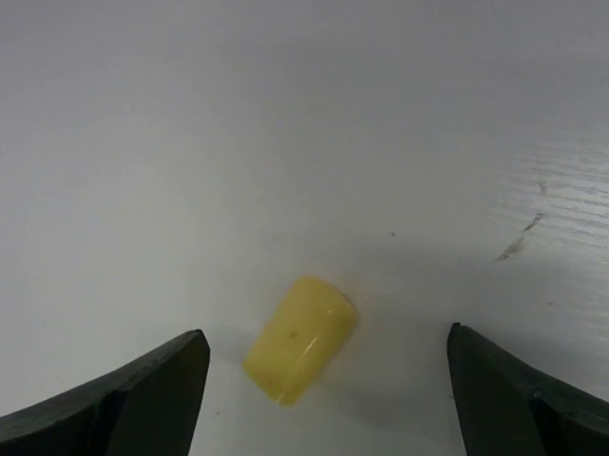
the small yellow cap at (x=300, y=338) overall length (centimetres) = 4.1
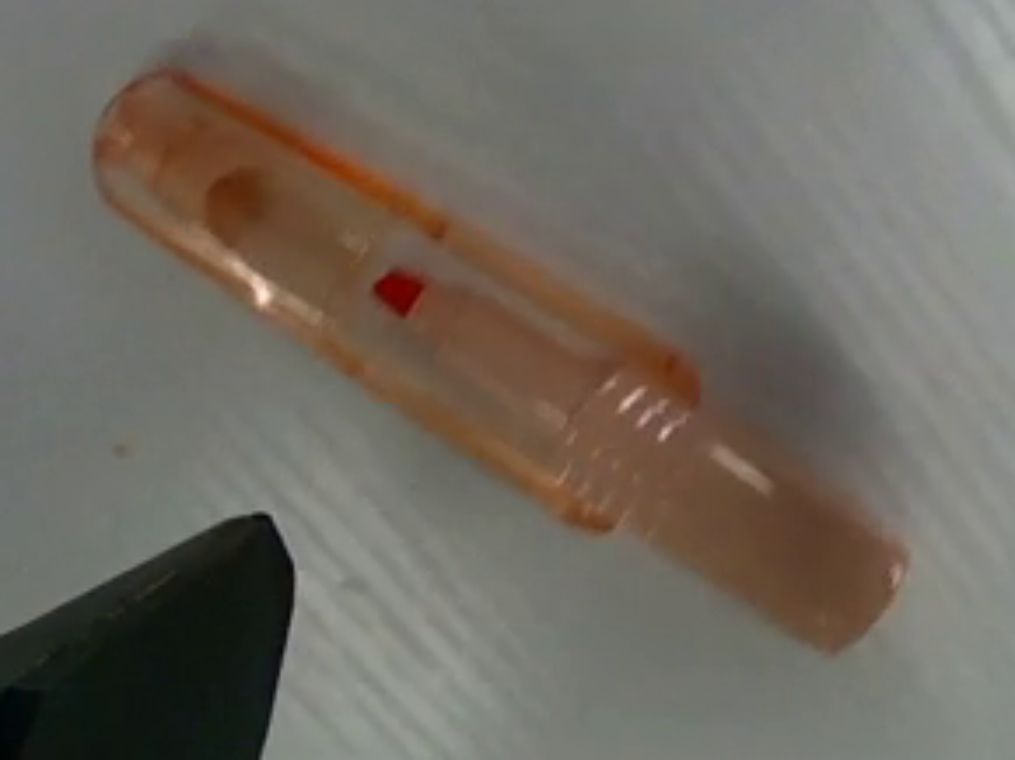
the orange pen at (x=495, y=358) overall length (centimetres) = 11.9
